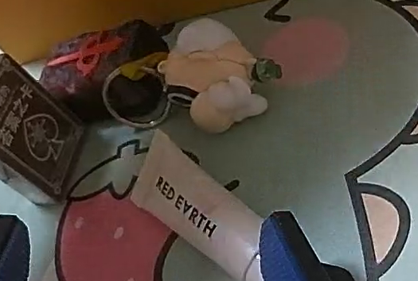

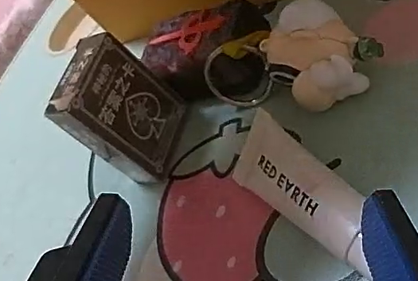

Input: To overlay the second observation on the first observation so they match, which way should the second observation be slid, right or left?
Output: Left.
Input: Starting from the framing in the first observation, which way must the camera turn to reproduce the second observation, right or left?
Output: Left.
